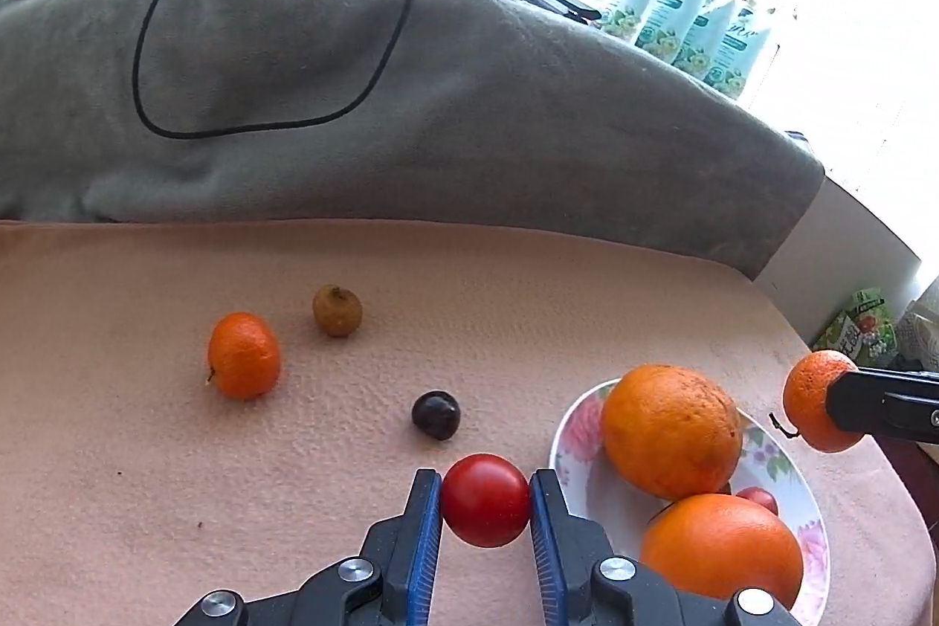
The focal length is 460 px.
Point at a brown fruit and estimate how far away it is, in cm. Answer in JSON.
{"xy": [337, 311], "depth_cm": 23.6}
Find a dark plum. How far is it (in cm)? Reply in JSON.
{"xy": [436, 413], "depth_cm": 21.6}
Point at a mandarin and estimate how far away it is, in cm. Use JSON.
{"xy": [243, 355], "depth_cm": 18.5}
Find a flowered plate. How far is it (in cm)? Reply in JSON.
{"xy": [811, 571], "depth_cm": 18.5}
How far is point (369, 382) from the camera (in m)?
0.234
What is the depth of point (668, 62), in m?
0.441
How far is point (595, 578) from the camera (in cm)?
7.7
